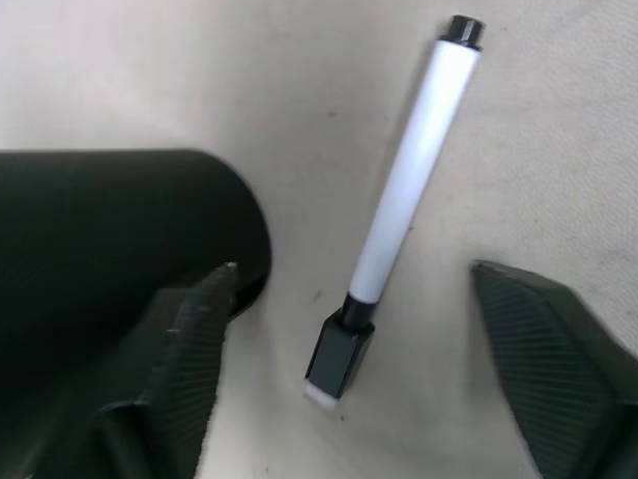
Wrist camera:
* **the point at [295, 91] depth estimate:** 11.6cm
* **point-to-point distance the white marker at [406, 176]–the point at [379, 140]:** 1.5cm
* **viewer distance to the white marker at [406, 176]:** 9.6cm
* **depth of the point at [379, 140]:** 10.6cm
